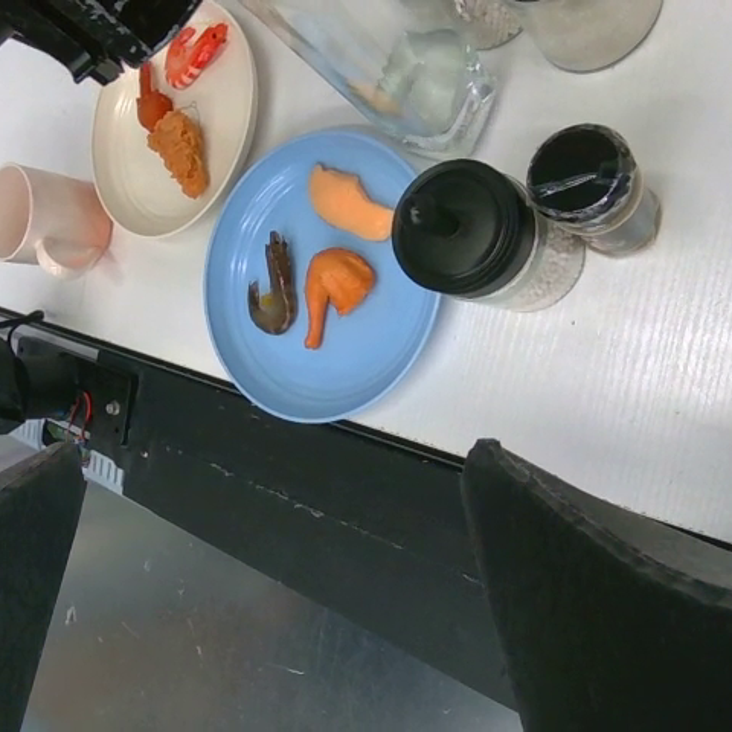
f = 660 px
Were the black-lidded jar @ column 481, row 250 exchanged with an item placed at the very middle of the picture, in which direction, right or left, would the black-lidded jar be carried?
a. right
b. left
b
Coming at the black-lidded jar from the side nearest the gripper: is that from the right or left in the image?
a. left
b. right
a
